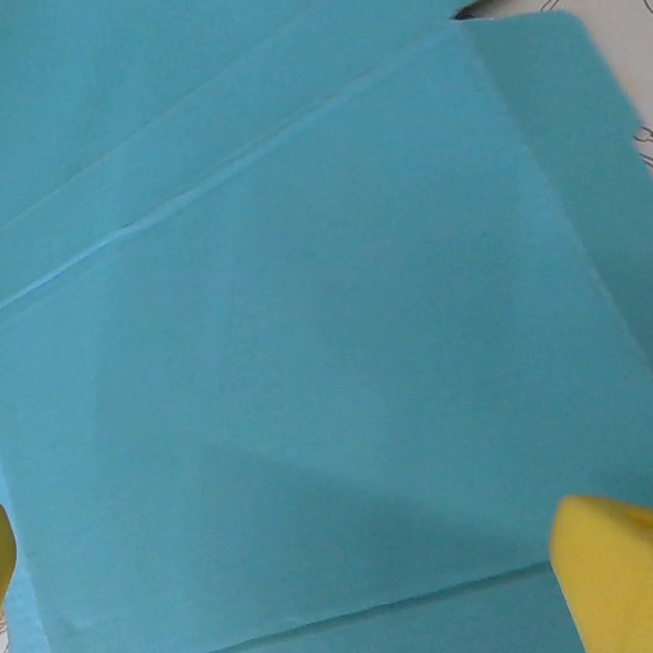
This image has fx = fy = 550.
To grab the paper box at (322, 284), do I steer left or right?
Right.
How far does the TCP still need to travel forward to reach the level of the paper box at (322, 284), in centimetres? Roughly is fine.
7 cm.
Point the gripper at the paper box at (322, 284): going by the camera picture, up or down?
Up.
